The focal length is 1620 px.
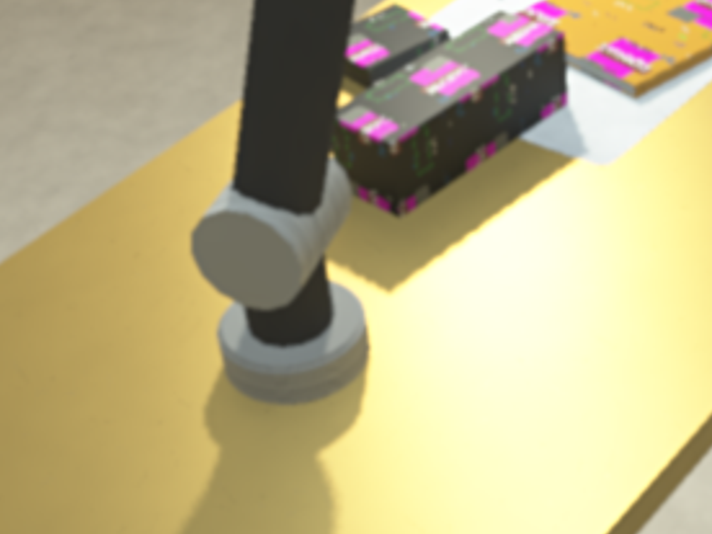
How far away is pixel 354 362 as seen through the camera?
1.092 metres

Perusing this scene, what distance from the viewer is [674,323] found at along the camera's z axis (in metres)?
1.110

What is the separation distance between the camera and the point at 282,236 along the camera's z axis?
100.3cm

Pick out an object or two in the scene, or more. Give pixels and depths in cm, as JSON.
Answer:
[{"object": "box", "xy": [390, 42], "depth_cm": 141.2}, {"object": "book", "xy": [674, 6], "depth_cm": 142.6}]

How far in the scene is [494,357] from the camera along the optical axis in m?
1.105

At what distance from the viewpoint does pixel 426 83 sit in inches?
49.73

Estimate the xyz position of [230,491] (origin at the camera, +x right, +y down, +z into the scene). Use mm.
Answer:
(-79, 141, 1035)

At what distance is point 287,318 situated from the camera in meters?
1.070

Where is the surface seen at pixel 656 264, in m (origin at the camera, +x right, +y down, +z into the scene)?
(0.215, -0.002, 1.163)

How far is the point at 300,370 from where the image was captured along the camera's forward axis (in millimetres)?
1070

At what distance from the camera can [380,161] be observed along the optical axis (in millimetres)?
1223
